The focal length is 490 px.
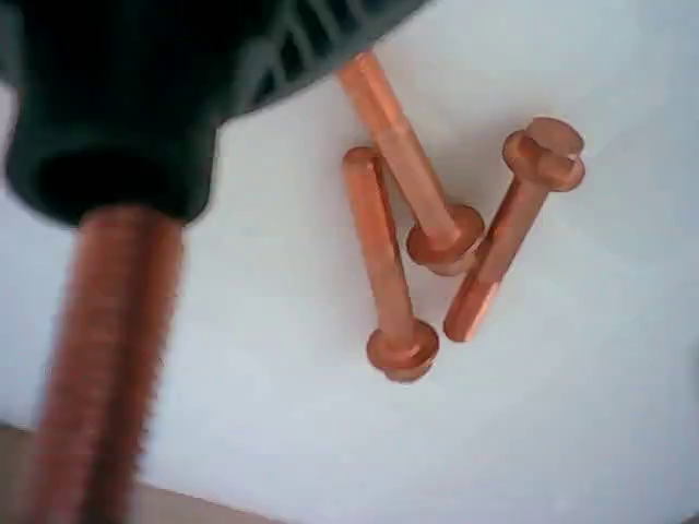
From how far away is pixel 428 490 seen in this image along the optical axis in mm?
200

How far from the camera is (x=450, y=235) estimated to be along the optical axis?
0.09m

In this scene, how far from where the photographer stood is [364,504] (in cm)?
20.3

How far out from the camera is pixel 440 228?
0.291ft

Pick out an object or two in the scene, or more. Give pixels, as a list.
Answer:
- sleeve (108, 119)

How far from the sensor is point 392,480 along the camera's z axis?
199 mm

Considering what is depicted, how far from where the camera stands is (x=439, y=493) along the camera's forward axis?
20.0 centimetres
